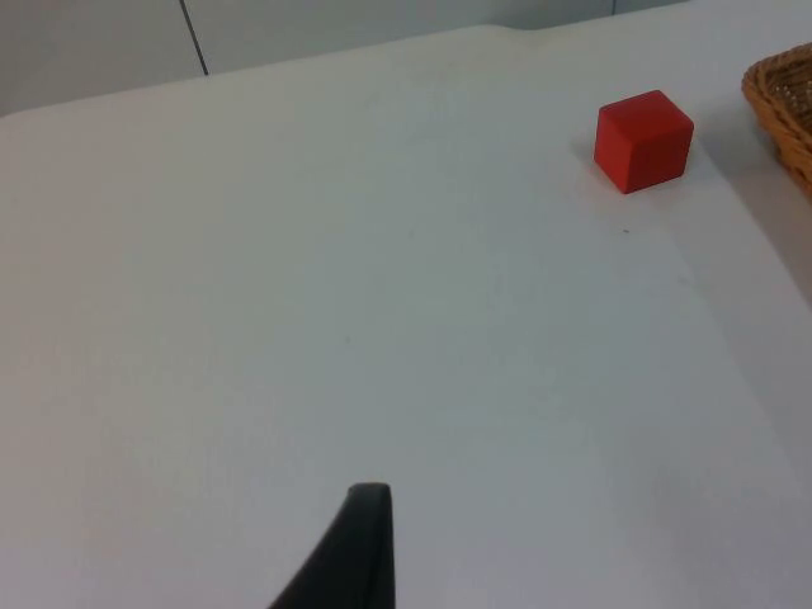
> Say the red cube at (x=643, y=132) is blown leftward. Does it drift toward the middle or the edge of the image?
the middle
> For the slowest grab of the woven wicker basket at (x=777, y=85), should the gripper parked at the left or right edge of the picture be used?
left
